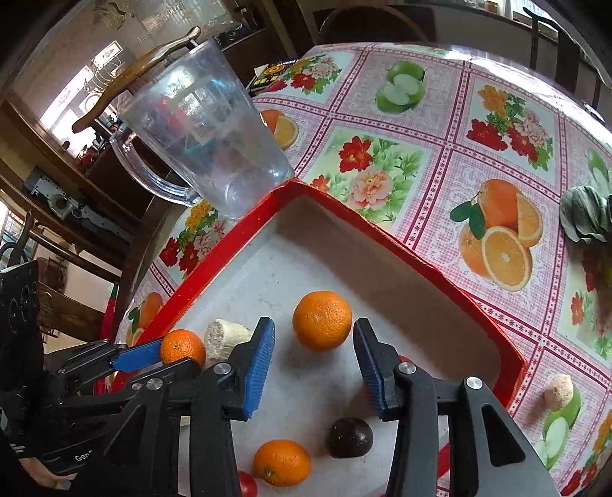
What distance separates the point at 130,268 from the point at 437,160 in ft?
1.391

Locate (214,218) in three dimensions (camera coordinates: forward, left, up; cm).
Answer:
(22.8, 10.2, 4.7)

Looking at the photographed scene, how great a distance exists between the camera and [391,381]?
0.072m

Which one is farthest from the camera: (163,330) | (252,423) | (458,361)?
(163,330)

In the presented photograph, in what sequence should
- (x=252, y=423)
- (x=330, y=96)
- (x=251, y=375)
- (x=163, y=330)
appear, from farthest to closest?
1. (x=330, y=96)
2. (x=163, y=330)
3. (x=252, y=423)
4. (x=251, y=375)

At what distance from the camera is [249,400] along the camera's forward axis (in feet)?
0.220

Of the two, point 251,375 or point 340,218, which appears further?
point 340,218

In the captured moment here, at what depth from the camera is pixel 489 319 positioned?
0.092 m

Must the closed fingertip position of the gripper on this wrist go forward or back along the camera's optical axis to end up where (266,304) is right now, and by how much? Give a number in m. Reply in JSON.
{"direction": "forward", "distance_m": 0.038}

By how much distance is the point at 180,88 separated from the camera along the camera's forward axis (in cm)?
8.6

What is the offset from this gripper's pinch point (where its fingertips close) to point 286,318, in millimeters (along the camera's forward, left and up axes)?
(29, 19, -2)

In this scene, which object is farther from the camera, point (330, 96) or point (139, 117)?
point (330, 96)

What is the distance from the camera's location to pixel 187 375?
128 millimetres

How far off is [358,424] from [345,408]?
20 mm

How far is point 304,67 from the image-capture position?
0.222 m

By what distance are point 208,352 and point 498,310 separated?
0.190 m

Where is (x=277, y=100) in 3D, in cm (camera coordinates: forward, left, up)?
(22.1, 4.0, 18.7)

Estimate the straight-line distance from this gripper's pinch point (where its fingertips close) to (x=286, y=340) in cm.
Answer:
3.4

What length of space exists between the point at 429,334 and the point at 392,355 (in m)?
0.053

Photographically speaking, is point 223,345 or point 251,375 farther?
point 223,345

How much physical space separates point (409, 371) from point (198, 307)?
170 mm

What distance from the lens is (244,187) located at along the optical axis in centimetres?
16.8

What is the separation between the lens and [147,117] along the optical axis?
0.091 meters

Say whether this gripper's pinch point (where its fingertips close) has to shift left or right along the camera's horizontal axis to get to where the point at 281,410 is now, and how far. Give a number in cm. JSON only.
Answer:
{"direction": "left", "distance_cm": 2.1}

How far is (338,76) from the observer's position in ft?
0.677

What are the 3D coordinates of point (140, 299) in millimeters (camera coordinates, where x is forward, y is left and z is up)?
(220, 201, -43)

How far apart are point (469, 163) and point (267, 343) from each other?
20.1cm
